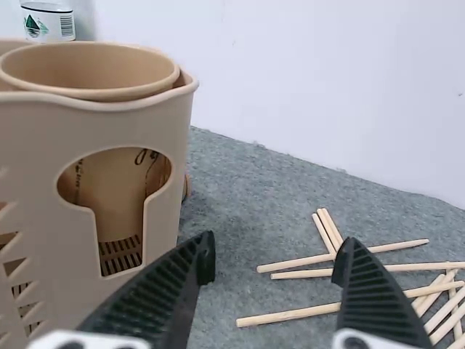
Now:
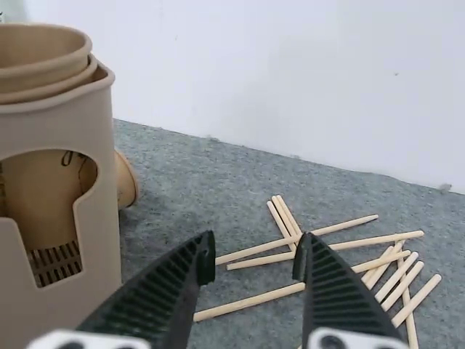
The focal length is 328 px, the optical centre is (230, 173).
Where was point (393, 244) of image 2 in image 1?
[444, 272]
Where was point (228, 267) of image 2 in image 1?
[272, 277]
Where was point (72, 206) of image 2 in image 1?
[143, 202]
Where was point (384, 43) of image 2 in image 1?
[449, 63]
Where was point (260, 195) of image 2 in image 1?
[305, 207]
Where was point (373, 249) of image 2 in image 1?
[422, 275]
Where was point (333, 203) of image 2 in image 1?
[380, 222]
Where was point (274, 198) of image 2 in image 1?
[319, 210]
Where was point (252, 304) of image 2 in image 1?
[295, 317]
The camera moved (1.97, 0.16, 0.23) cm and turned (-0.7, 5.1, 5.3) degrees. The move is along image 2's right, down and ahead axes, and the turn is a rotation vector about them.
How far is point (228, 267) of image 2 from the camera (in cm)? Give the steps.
In image 1: (272, 277)
Lens distortion: small
Without the rotation = (272, 277) rotated by (0.7, -5.1, -5.3) degrees = (252, 269)
Disparity in x = 252 - 228 = 24 px
Pixels from centre = 252 - 230 = 22 px
Depth = (focal length · move right - pixels from centre · move ahead) / disparity = (328 · 1.97 - 22 · 0.23) / 24 = (646.16 - 5.06) / 24 = 641.1 / 24 = 26.7 cm
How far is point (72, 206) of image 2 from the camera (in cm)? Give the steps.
In image 1: (143, 202)
Lens distortion: small
Without the rotation = (143, 202) rotated by (0.7, -5.1, -5.3) degrees = (114, 208)
Disparity in x = 114 - 72 = 42 px
Pixels from centre = 114 - 230 = -116 px
Depth = (focal length · move right - pixels from centre · move ahead) / disparity = (328 · 1.97 - (-116) · 0.23) / 42 = (646.16 - (-26.68)) / 42 = 672.84 / 42 = 16.0 cm
